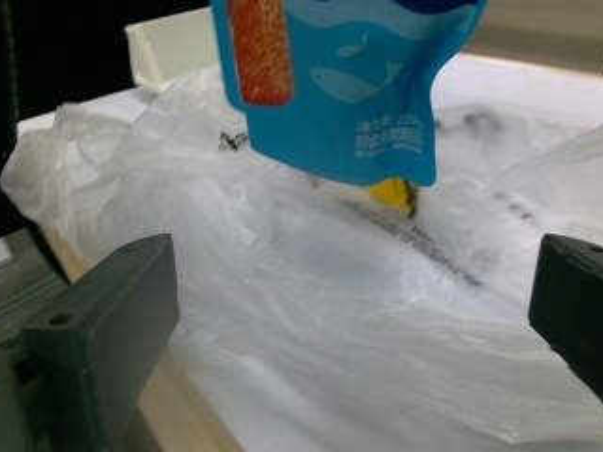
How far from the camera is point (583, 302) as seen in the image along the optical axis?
0.076 m

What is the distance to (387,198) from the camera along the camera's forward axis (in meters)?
0.272

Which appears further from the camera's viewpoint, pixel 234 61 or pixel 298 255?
pixel 298 255

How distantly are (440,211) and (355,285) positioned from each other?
0.283 feet

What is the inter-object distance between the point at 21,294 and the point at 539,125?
1.522 m

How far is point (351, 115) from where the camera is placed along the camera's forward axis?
0.169 meters

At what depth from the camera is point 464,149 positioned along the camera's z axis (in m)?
0.340

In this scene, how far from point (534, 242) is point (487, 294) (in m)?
0.056

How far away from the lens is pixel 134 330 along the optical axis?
0.075 m

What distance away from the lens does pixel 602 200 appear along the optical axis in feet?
0.870

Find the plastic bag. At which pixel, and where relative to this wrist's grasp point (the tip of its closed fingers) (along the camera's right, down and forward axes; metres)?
(342, 283), offset (0.010, 0.026, 0.120)

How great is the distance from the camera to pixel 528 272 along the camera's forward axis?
223 millimetres

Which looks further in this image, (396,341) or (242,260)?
(242,260)

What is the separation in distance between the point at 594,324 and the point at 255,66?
0.491 feet

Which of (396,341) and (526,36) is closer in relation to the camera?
(396,341)

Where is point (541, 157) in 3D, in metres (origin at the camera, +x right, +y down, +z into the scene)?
(0.190, -0.054, 0.316)

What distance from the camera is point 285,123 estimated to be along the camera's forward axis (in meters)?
0.184

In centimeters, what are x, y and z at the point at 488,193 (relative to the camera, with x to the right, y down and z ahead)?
(13.4, -2.3, 28.7)
